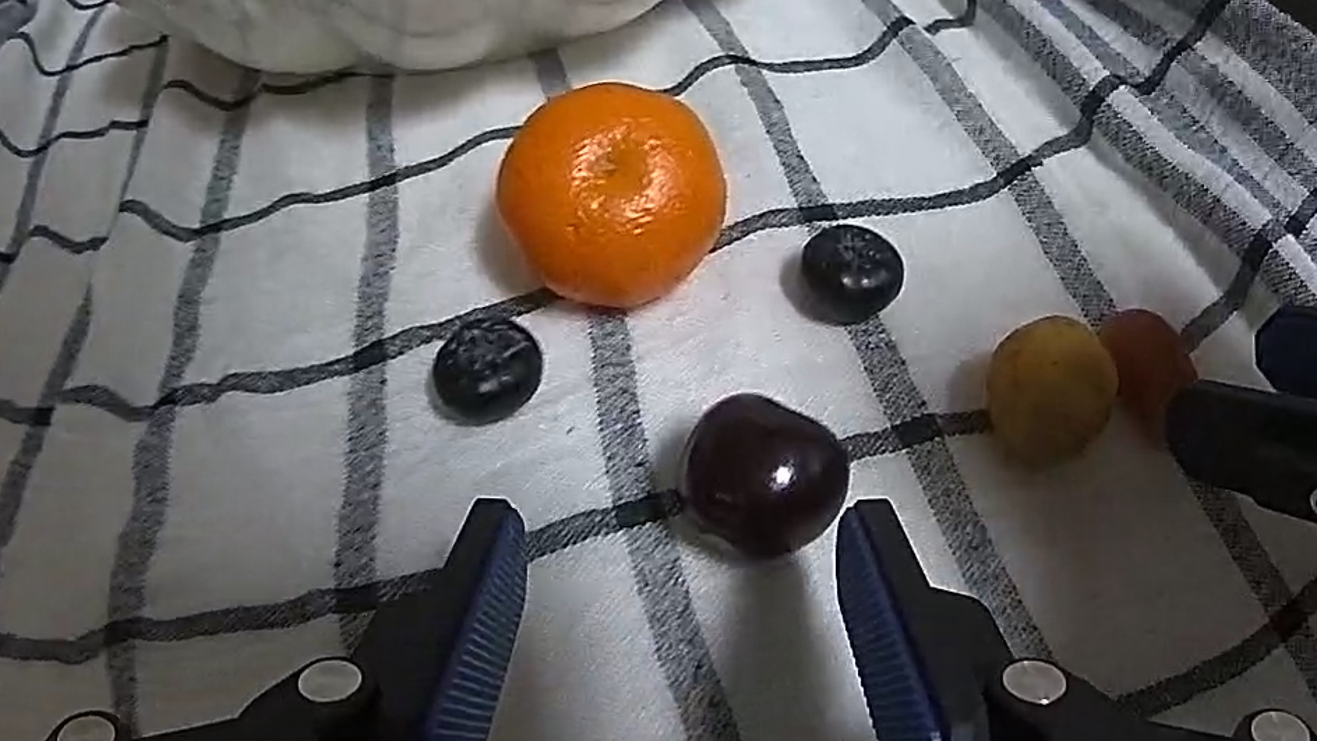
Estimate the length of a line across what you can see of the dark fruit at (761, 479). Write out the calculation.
Actual span ≈ 2.4 cm
Endpoints: (730, 543), (795, 411)
Span in the image = √((795 - 730)² + (543 - 411)²) = 147 px
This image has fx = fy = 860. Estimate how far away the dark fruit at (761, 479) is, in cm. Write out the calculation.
Distance = focal length × actual span / span in the image = 860 × 2.4 / 147 = 14.0 cm
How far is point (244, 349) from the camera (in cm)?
17.9
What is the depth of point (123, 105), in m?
0.256
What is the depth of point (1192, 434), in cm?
12.9
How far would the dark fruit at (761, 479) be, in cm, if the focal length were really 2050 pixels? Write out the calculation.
Distance = focal length × actual span / span in the image = 2050 × 2.4 / 147 = 33.5 cm
